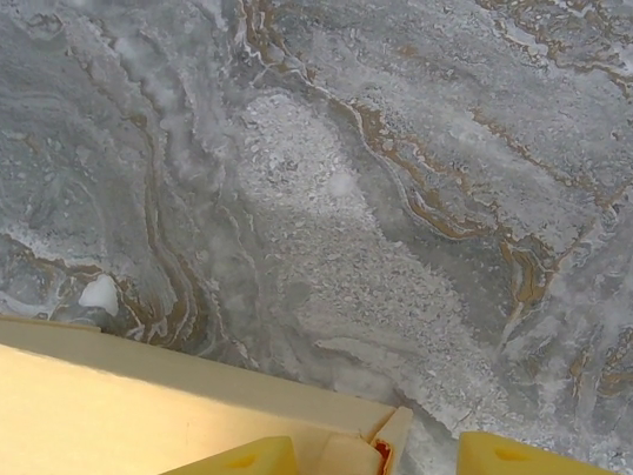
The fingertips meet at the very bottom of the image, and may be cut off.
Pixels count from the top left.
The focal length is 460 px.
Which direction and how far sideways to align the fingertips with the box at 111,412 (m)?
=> Maybe 0.062 metres to the left.
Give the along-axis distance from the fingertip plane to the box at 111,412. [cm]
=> Approx. 1.5 centimetres.
